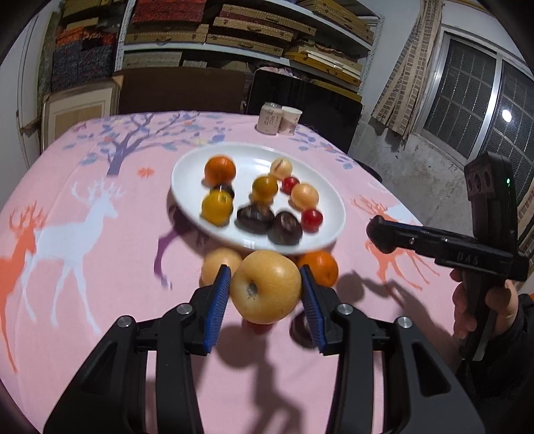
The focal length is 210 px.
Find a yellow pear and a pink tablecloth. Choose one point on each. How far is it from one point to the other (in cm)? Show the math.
Yellow pear: at (266, 287), depth ≈ 10.0 cm
Pink tablecloth: at (99, 267), depth ≈ 15.8 cm
Difference across the image ≈ 17.1 cm
Depth difference = 15.8 − 10.0 = 5.8 cm
Straight-line distance = √(difference across the image² + depth difference²) = √(17.1² + 5.8²) = 18.1 cm
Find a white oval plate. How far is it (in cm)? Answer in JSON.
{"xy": [329, 230], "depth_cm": 26.9}
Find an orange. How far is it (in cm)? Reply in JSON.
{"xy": [320, 267], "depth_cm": 18.9}
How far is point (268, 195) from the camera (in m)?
0.283
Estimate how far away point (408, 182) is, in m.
1.284
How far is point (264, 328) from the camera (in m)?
0.169
